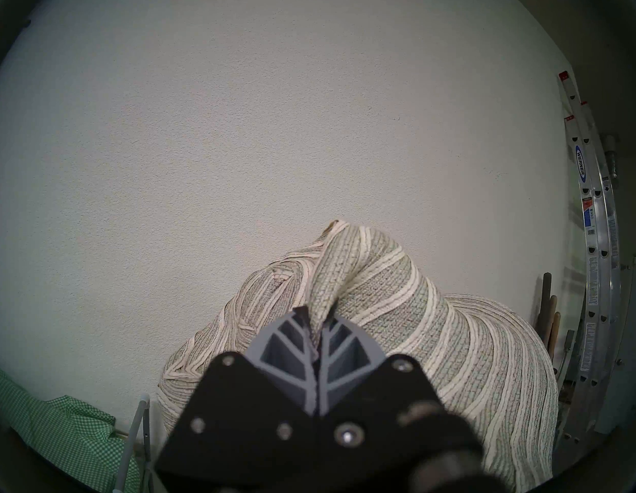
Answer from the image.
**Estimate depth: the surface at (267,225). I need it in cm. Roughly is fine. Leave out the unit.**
53

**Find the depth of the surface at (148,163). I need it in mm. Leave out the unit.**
438

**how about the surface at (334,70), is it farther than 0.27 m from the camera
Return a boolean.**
true

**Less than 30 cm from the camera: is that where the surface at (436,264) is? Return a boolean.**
false

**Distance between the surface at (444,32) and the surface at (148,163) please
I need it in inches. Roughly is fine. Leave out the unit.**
39

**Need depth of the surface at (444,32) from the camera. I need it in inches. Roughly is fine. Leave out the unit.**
28

